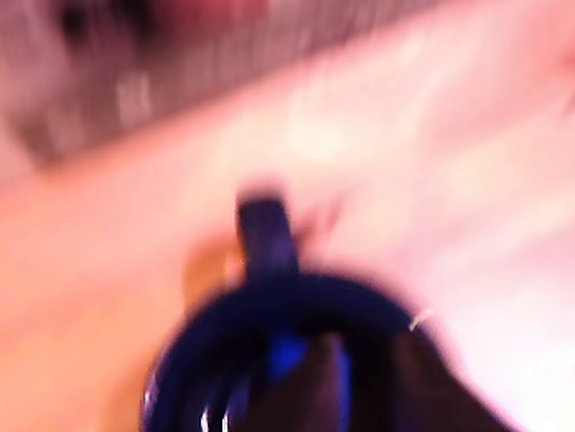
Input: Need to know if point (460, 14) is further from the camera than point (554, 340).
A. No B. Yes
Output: B
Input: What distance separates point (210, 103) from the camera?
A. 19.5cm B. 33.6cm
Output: B
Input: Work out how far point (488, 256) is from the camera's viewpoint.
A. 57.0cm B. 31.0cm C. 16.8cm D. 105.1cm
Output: B
